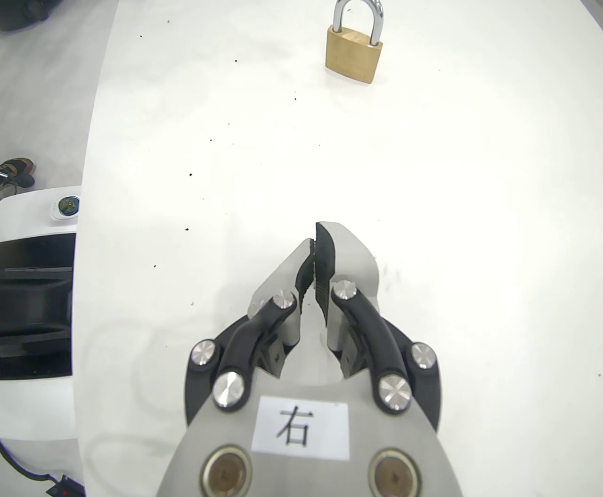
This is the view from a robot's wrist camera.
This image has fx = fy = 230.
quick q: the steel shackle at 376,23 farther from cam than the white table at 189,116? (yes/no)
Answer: No
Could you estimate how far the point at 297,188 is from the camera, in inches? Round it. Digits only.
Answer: 7
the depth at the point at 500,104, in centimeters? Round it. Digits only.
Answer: 18
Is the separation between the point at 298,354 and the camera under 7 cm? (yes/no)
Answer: No
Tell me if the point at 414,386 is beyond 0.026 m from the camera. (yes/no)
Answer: Yes
